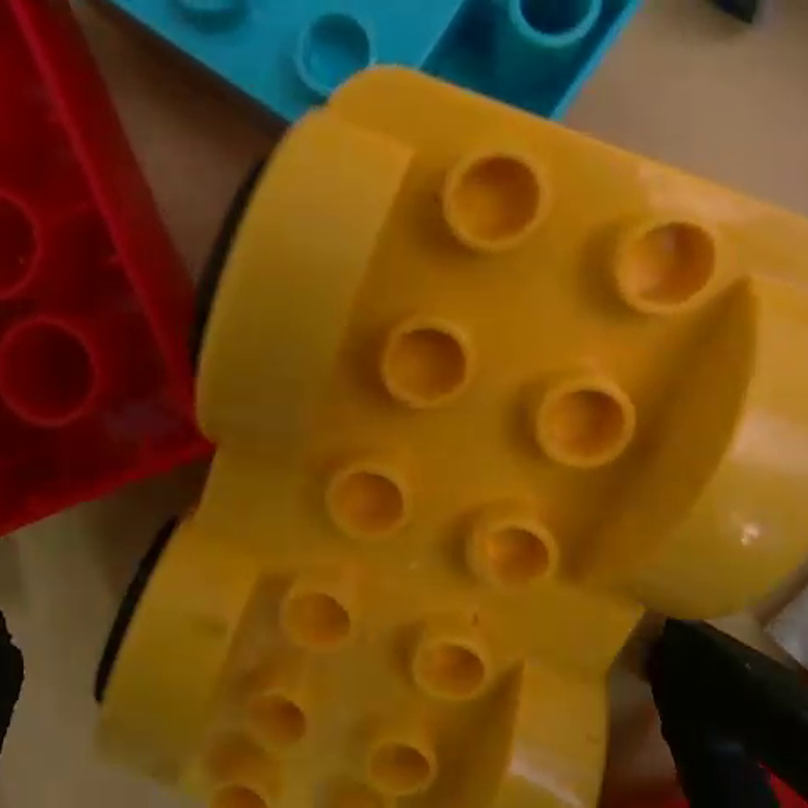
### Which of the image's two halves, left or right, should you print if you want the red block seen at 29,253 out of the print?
right

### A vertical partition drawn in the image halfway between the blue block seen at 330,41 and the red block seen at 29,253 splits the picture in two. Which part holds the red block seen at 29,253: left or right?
left

